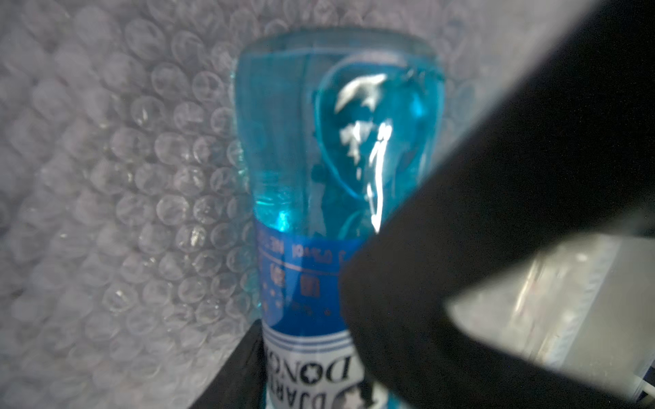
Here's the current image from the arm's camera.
What direction, left or right, puts the gripper in line with the bubble wrap at column 130, row 297?
left

